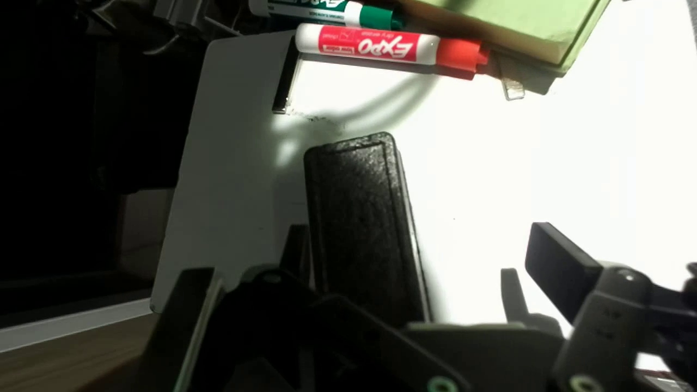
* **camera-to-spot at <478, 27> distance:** 0.212 m
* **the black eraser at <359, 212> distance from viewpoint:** 0.204 m
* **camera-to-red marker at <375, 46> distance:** 0.236 m
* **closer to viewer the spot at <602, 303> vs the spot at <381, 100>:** The spot at <602, 303>
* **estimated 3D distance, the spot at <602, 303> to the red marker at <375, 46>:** 0.189 m
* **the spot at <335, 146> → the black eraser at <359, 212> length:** 0.039 m
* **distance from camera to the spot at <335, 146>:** 0.215 m
